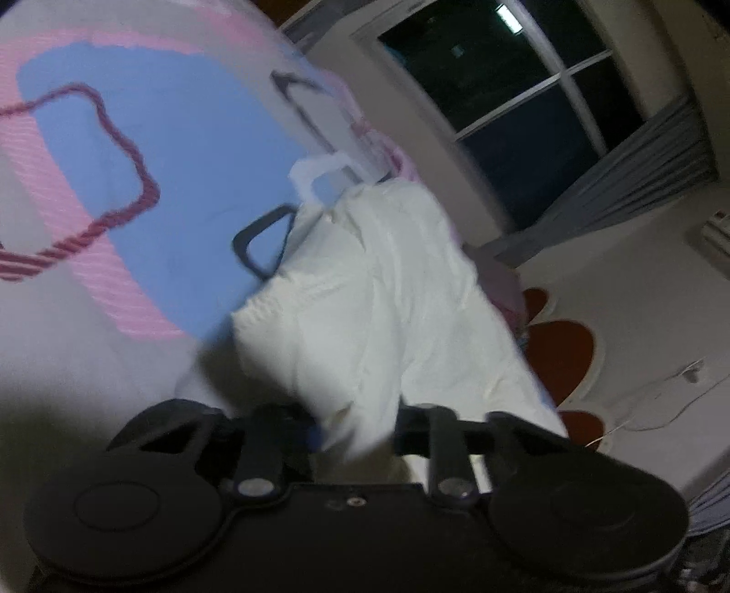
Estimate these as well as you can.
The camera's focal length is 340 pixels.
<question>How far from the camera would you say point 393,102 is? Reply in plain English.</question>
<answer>Point 393,102 is at a depth of 5.4 ft.</answer>
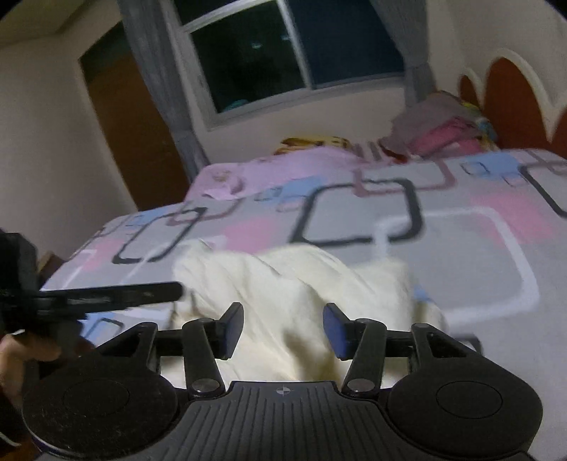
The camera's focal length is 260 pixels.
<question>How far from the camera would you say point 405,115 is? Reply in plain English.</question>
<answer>Point 405,115 is at a depth of 4.7 ft.</answer>
